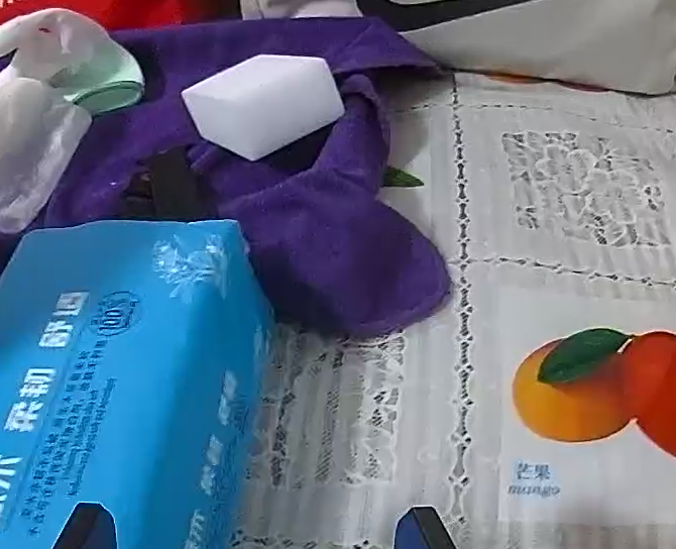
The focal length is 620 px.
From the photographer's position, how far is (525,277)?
0.243m

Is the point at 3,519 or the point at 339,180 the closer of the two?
the point at 3,519

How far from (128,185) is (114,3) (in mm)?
183

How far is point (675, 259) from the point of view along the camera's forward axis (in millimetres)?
243

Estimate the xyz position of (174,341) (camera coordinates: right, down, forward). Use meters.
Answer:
(-0.045, 0.018, 0.165)

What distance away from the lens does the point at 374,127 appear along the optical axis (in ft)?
0.931

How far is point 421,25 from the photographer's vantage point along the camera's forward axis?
34.0 centimetres

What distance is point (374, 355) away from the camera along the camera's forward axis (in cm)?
22.5

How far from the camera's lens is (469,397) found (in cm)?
20.8

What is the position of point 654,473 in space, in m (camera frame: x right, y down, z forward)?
(0.107, 0.061, 0.179)

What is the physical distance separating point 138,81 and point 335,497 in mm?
300

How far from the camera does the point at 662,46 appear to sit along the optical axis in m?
0.319

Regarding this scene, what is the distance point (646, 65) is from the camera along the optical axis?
1.075 feet

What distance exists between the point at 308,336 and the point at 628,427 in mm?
122

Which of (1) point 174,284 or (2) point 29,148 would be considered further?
(2) point 29,148

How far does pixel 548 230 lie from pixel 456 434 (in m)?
0.109
